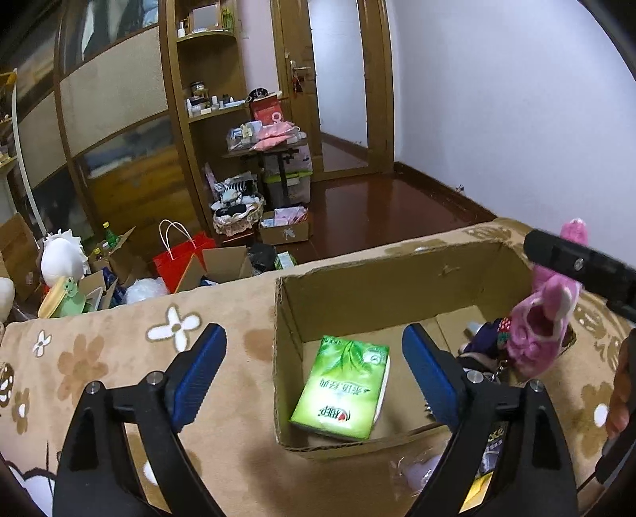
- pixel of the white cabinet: white cabinet not visible
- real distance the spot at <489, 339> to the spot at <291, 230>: 1.06 meters
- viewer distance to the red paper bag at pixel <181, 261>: 0.72 meters
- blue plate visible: no
